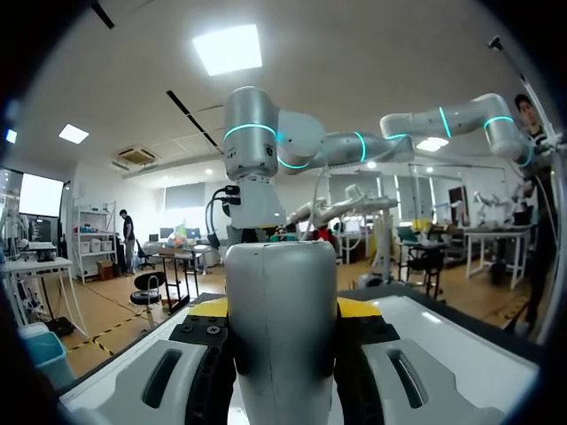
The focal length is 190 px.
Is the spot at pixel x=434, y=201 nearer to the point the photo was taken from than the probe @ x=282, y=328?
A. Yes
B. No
B.
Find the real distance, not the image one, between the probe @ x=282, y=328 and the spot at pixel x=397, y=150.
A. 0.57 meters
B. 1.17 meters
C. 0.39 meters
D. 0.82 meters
A.
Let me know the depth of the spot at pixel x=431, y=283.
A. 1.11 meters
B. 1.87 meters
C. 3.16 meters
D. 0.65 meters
B.
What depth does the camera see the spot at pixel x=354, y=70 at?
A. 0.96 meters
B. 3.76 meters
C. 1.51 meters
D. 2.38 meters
C.
